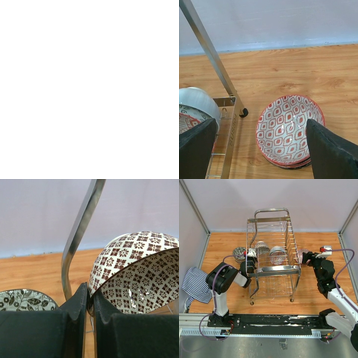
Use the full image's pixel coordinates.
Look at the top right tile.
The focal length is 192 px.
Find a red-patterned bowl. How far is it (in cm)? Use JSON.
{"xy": [287, 129], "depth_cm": 35.6}
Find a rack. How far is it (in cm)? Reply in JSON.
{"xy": [231, 133], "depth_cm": 34.4}
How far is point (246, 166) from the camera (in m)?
0.371
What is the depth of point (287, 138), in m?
0.349
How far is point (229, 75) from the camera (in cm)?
54.5
